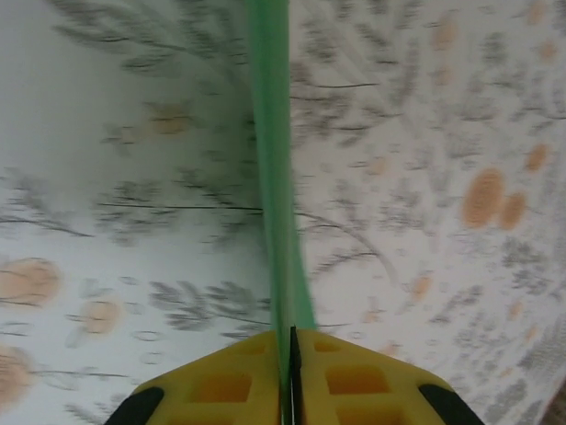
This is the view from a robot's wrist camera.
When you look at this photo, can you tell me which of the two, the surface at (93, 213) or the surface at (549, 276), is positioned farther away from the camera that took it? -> The surface at (549, 276).
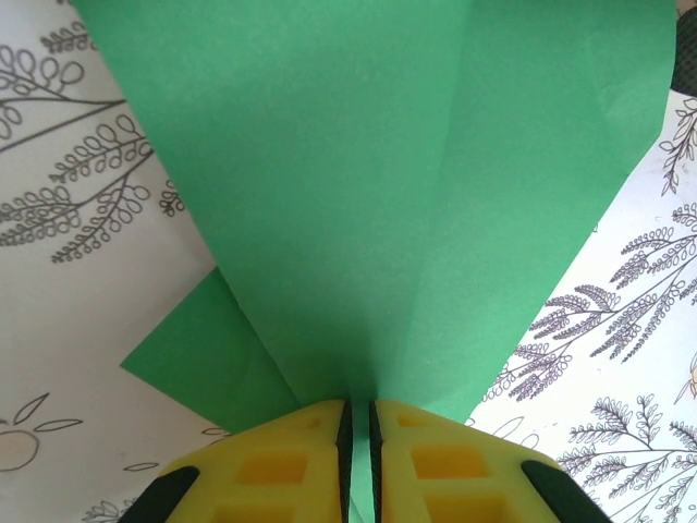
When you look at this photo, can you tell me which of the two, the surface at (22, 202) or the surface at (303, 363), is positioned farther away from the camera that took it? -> The surface at (303, 363).
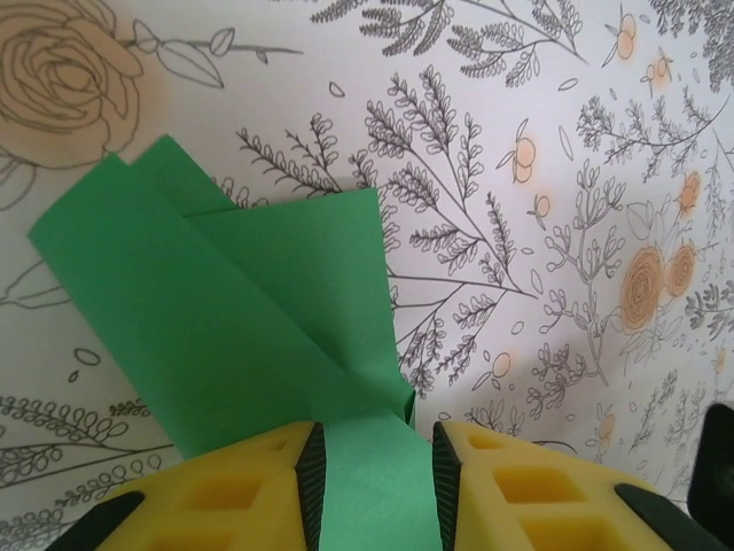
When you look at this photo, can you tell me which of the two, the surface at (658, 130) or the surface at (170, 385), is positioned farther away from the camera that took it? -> The surface at (658, 130).
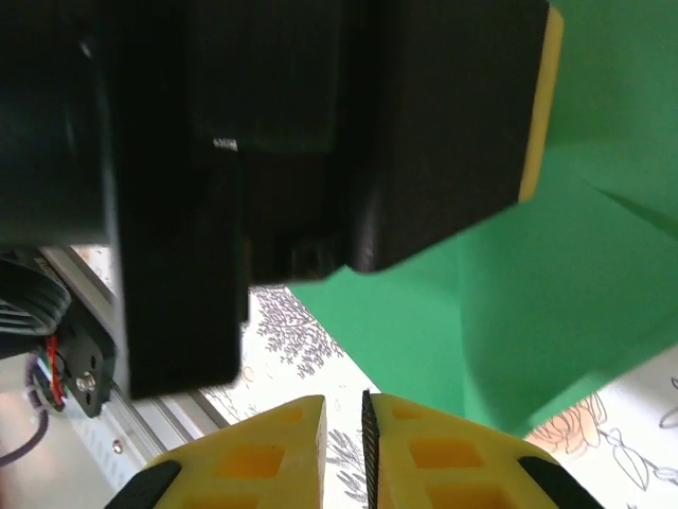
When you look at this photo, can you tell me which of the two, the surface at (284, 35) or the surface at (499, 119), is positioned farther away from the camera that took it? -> The surface at (499, 119).
